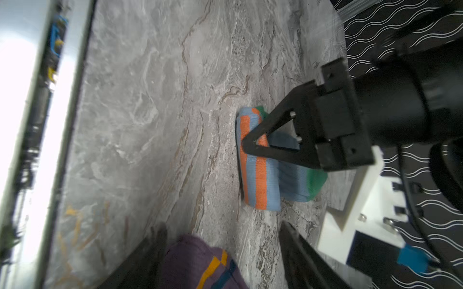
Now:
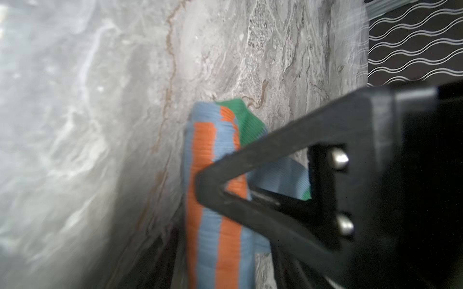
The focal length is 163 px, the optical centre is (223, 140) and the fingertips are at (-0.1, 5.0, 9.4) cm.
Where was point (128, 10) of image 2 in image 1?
[162, 41]
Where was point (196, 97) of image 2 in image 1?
[201, 86]
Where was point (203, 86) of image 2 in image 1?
[205, 80]
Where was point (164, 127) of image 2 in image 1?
[184, 103]
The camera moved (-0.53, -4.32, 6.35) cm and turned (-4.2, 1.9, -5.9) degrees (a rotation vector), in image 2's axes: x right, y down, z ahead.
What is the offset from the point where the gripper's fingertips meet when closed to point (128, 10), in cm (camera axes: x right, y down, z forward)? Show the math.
Match in image 1: (162, 41)
Lens distortion: small
With the camera's turn undone = (162, 41) rotated by (4.2, -1.9, 5.9) degrees = (164, 16)
Disparity in x = 164 - 128 = 36 px
Pixels from centre = 164 - 223 = -59 px
Depth = (focal length * move right - pixels from centre * move ahead) / disparity = (163 * (-0.53) - (-59) * 6.35) / 36 = (-86.39 - (-374.65)) / 36 = 288.26 / 36 = 8.0 cm
Right of the camera ≈ -4.7 cm
Down from the camera ≈ -6.0 cm
Offset = (right, down, depth) - fingertips = (-4.7, -6.0, 8.0) - (-0.1, 5.0, 9.4) = (-4.6, -11.0, -1.4) cm
Between the fingers? no
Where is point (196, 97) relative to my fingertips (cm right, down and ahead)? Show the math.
Match in image 1: (201, 86)
Lens distortion: small, but non-square pixels can throw off triangulation
Depth ≈ 10.8 cm
Right of the camera = (x - centre x) * depth / focal length = (196 - 223) * 10.8 / 163 = -1.8 cm
Down from the camera = (y - centre y) * depth / focal length = (97 - 140) * 10.8 / 163 = -2.8 cm
Offset = (right, down, depth) - fingertips = (-1.8, -2.8, 10.8) - (-0.1, 5.0, 9.4) = (-1.7, -7.8, 1.4) cm
Between the fingers? no
